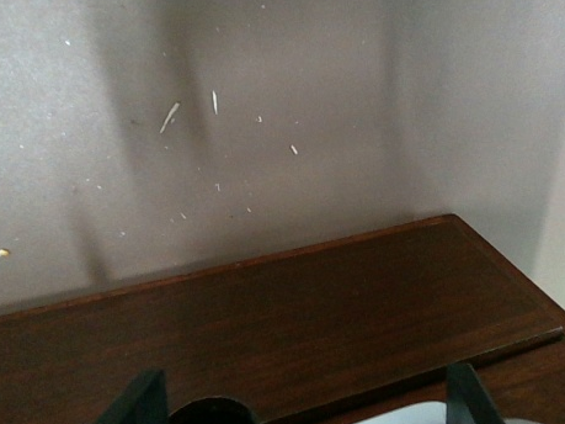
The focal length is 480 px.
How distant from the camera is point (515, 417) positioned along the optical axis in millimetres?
167

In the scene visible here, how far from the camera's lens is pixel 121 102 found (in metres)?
0.23

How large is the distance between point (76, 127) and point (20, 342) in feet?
0.34

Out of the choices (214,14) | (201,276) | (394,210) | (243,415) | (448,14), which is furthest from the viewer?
(394,210)

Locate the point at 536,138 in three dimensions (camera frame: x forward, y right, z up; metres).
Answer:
(0.292, 0.163, 0.047)

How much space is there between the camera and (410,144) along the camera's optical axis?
271 millimetres

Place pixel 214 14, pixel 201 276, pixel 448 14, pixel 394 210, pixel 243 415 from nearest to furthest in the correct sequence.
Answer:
pixel 243 415, pixel 214 14, pixel 448 14, pixel 201 276, pixel 394 210

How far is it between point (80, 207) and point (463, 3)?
0.22 meters

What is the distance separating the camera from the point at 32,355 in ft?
0.74

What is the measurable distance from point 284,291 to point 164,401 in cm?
10.2

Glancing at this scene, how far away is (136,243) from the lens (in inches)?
10.25

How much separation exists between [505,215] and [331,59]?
170 millimetres

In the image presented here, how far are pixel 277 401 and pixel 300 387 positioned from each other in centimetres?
1.1

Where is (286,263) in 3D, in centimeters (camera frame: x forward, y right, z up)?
(27.1, 0.2, -2.9)

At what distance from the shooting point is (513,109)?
277 mm

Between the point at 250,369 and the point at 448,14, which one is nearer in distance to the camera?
the point at 250,369

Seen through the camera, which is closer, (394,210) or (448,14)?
(448,14)

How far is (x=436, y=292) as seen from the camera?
0.23m

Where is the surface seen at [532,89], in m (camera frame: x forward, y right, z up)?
(0.273, 0.150, 0.074)

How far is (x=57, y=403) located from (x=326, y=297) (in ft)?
0.40

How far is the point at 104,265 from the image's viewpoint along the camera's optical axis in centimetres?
26.2

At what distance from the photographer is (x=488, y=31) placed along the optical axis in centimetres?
24.9

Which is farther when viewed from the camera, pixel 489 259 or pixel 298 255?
pixel 298 255
